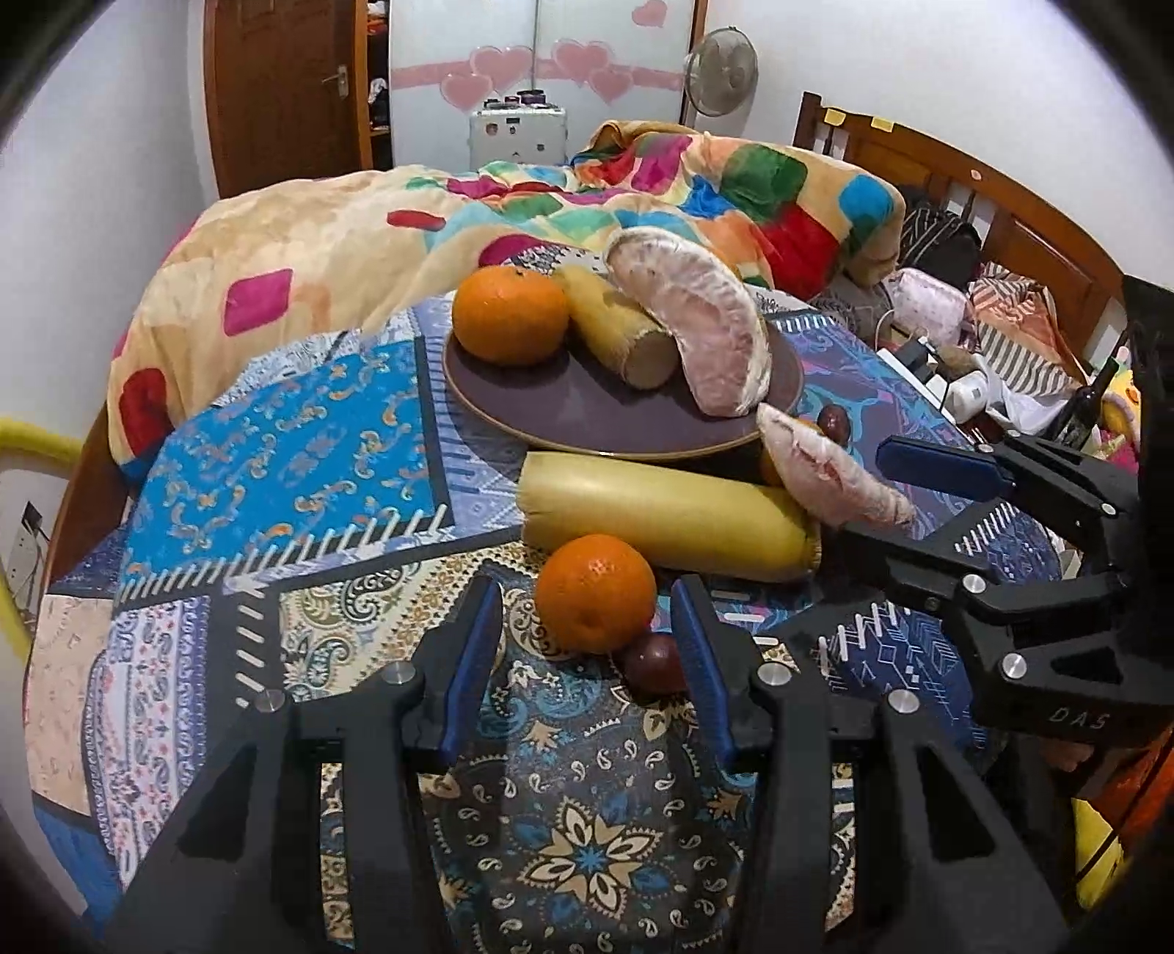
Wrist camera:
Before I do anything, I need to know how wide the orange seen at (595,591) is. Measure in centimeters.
The orange seen at (595,591) is roughly 3.5 cm across.
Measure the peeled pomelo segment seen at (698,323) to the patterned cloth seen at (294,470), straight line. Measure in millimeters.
Going straight from the peeled pomelo segment seen at (698,323) to the patterned cloth seen at (294,470) covers 209 mm.
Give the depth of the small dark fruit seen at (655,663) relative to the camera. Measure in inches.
In this image, the depth of the small dark fruit seen at (655,663) is roughly 4.9 in.
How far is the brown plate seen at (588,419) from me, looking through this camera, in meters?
The range from the camera to the brown plate seen at (588,419) is 0.211 m.
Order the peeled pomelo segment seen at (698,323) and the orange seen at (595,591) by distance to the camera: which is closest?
Of the peeled pomelo segment seen at (698,323) and the orange seen at (595,591), the lower depth value goes to the orange.
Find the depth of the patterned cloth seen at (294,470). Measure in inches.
The depth of the patterned cloth seen at (294,470) is 7.4 in.
